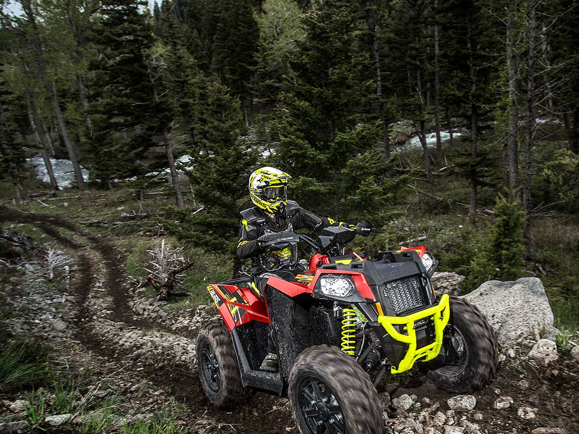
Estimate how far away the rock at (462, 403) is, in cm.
408.2
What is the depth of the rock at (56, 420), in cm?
387.1
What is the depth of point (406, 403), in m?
4.328
